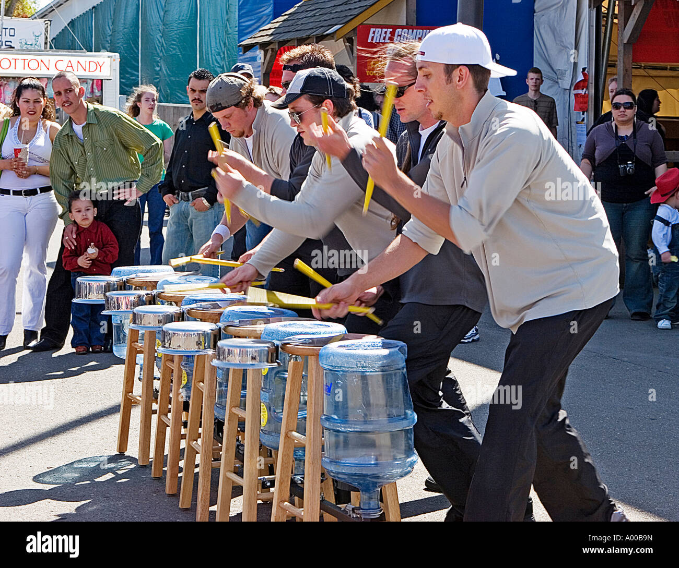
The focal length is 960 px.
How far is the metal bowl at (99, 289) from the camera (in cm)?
546.1
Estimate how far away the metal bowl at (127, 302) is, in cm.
502.3
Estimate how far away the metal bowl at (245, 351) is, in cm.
350.8
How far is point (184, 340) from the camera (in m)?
3.98
